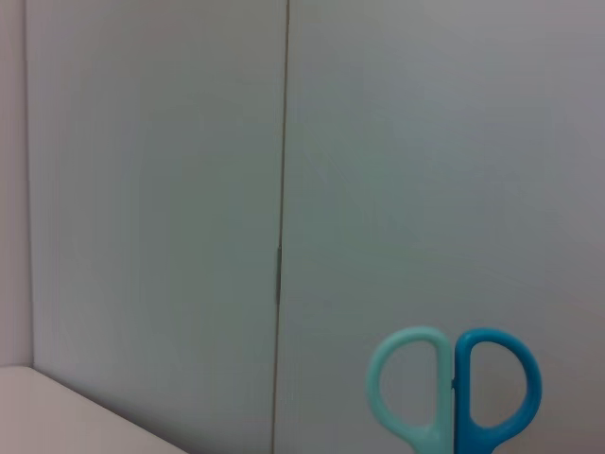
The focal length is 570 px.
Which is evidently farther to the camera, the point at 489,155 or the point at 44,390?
the point at 44,390

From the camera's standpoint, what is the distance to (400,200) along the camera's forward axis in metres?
0.403

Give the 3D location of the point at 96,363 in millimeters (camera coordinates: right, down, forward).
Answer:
(-239, 153, 650)

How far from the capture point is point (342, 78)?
1.397 feet

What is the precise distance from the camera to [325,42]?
43.2cm

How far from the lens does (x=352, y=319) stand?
43.4cm

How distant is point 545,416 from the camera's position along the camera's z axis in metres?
0.343

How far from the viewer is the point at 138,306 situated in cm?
59.5

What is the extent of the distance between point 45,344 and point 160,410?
0.733 ft

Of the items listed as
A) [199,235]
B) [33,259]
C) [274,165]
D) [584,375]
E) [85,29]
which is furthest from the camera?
[33,259]

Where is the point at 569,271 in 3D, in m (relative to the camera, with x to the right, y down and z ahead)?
(0.150, 0.025, 0.333)

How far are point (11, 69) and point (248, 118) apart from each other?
1.228 ft

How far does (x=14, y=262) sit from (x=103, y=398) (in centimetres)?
21.4

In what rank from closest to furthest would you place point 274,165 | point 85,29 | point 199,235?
point 274,165, point 199,235, point 85,29

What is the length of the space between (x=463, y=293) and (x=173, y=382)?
32.5 centimetres

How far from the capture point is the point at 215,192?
51.5 cm

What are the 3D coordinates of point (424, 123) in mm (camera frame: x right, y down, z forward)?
(78, -71, 389)

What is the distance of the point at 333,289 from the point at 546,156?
0.601 ft

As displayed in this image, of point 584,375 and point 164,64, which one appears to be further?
point 164,64

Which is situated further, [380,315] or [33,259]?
[33,259]

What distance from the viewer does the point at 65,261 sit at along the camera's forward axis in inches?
26.52

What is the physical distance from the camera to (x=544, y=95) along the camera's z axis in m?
0.341
